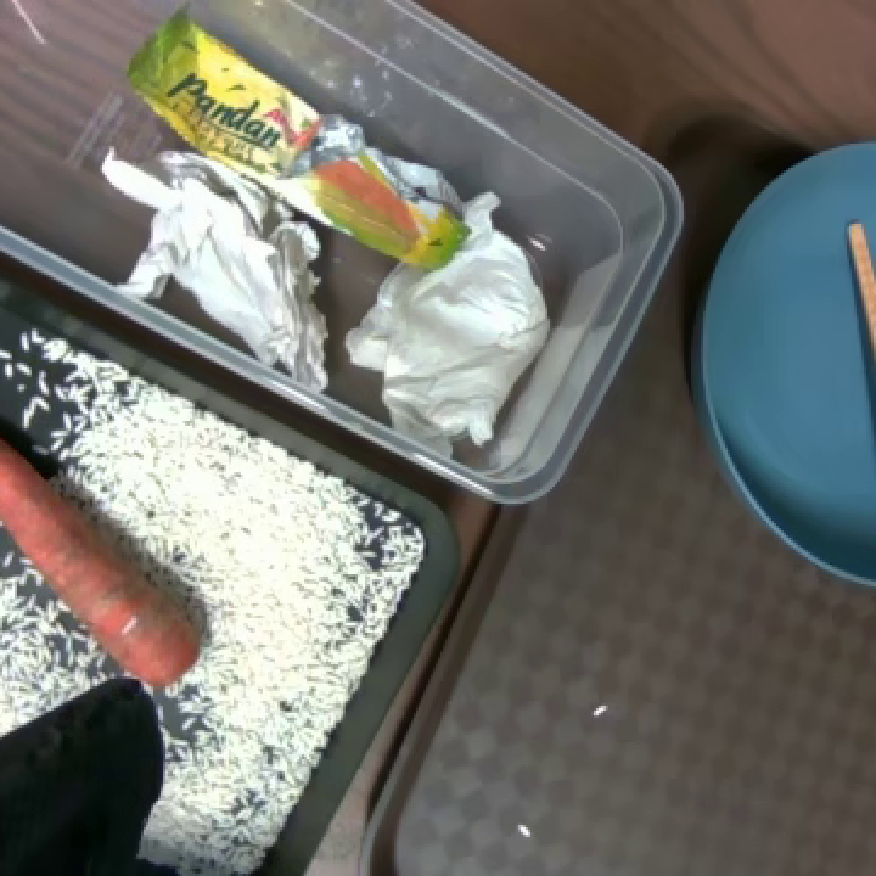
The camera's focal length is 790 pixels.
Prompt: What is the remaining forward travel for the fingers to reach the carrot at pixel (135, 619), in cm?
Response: About 16.2 centimetres.

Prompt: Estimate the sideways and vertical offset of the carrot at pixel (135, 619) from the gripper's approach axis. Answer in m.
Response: Move the gripper 0.145 metres to the left and 0.117 metres down.

